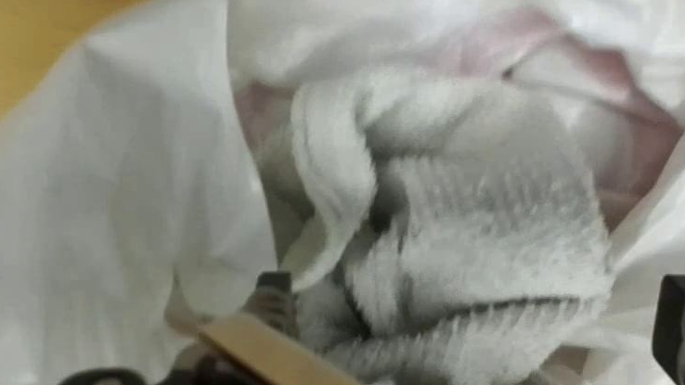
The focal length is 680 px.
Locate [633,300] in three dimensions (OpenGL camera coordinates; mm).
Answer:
(112, -41, -260)

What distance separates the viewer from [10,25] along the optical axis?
0.25 m

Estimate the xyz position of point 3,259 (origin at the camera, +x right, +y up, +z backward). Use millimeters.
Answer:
(-100, -20, -201)

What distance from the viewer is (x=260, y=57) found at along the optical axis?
221mm

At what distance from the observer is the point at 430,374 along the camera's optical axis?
9.25 inches

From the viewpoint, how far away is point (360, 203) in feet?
0.75

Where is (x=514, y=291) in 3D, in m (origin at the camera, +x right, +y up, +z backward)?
(0.059, -0.034, -0.233)

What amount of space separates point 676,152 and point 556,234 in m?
0.07

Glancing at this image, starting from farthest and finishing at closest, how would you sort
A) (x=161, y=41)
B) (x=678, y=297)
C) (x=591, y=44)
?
(x=591, y=44), (x=161, y=41), (x=678, y=297)

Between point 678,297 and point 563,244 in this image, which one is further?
point 563,244

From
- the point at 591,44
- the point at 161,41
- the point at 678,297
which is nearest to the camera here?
the point at 678,297

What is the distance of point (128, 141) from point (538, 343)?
0.15m

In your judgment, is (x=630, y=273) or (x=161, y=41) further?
(x=630, y=273)

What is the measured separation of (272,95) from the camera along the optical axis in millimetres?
234

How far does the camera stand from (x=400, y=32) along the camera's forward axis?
0.737ft

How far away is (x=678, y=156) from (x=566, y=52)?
58mm

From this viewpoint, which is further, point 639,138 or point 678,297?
point 639,138

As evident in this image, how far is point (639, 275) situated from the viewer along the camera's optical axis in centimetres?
25.9

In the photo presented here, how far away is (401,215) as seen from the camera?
23.0 cm

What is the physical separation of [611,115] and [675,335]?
0.13m

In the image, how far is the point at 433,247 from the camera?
22.6 centimetres

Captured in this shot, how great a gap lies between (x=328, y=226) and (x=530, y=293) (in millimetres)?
74

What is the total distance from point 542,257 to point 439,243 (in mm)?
35
